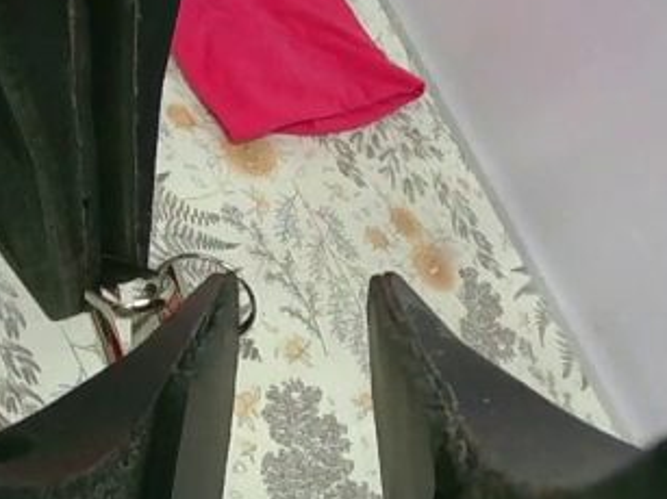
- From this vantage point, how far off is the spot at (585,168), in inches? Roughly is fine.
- 28 inches
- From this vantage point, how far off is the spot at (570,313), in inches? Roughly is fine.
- 29 inches
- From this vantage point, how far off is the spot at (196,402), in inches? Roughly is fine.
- 4 inches
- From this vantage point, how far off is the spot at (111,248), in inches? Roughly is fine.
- 6 inches
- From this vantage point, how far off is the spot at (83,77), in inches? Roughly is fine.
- 5 inches
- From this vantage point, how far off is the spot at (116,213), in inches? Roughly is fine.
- 6 inches
